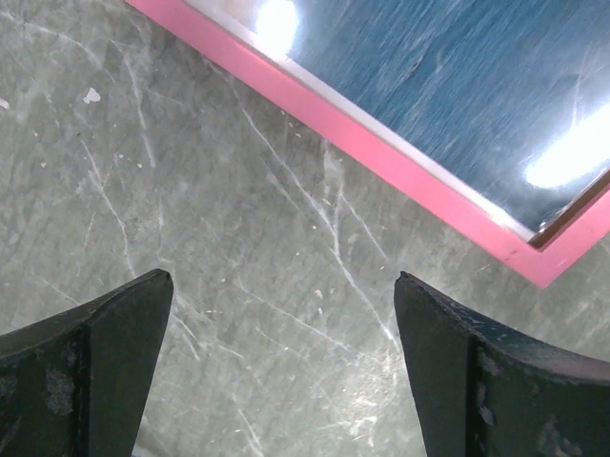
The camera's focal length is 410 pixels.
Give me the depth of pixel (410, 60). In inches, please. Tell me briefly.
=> In camera coordinates, pixel (410, 60) has a depth of 10.3 inches.
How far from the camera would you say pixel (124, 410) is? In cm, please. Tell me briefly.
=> Measured from the camera, pixel (124, 410) is 10.9 centimeters away.
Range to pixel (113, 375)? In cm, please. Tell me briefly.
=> From where the picture was taken, pixel (113, 375) is about 10.3 centimeters away.
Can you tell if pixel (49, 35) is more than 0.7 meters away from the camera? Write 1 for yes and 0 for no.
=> 0
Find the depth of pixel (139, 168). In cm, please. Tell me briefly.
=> Measured from the camera, pixel (139, 168) is 30.3 centimeters away.
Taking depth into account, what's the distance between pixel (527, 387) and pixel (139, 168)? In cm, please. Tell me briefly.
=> The actual distance between pixel (527, 387) and pixel (139, 168) is close to 29.5 centimeters.
